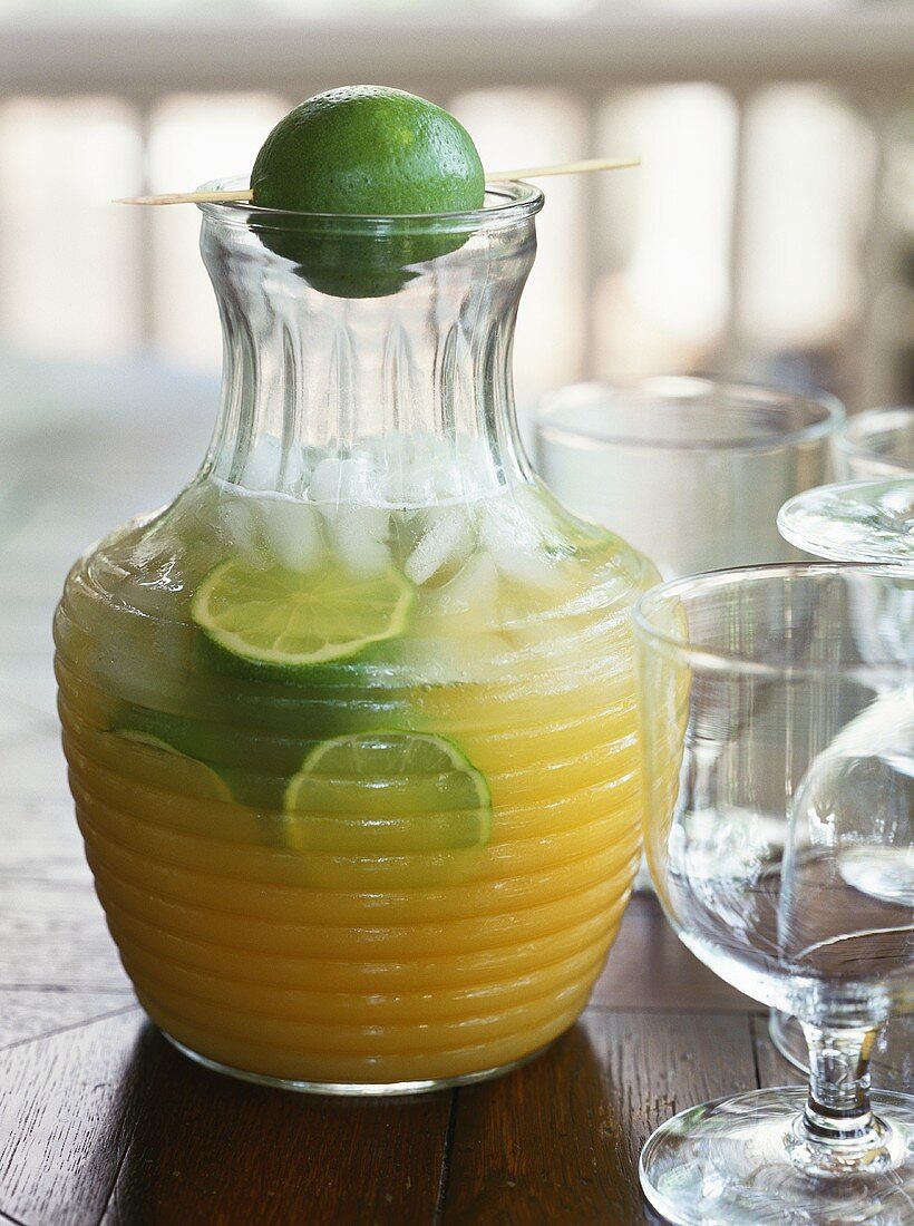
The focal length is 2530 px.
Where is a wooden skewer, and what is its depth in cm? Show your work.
Position in the image: (489, 179)
Edges: (114, 201), (641, 161)
Span in the image = √((641 − 114)² + (201 − 161)²) = 529 px
Actual span ≈ 13.2 cm
Depth = focal length × actual span / span in the image = 2530 × 13.2 / 529 = 63.1 cm
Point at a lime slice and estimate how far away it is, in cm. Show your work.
Position in the image: (300, 611)
Edges: (192, 611), (407, 611)
Span in the image = 407 − 192 = 215 px
Actual span ≈ 5.1 cm
Depth = focal length × actual span / span in the image = 2530 × 5.1 / 215 = 60.0 cm
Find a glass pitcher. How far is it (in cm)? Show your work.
Position in the image: (362, 678)
Edges: (356, 1089), (368, 219)
Span in the image = √((368 − 356)² + (1089 − 219)²) = 870 px
Actual span ≈ 21.1 cm
Depth = focal length × actual span / span in the image = 2530 × 21.1 / 870 = 61.4 cm
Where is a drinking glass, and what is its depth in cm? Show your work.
Position in the image: (686, 465)
Edges: (536, 455), (828, 473)
Span in the image = √((828 − 536)² + (473 − 455)²) = 293 px
Actual span ≈ 8.9 cm
Depth = focal length × actual span / span in the image = 2530 × 8.9 / 293 = 76.8 cm
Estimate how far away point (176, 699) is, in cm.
60.2
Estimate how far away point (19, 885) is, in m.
0.733
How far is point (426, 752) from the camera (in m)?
0.595
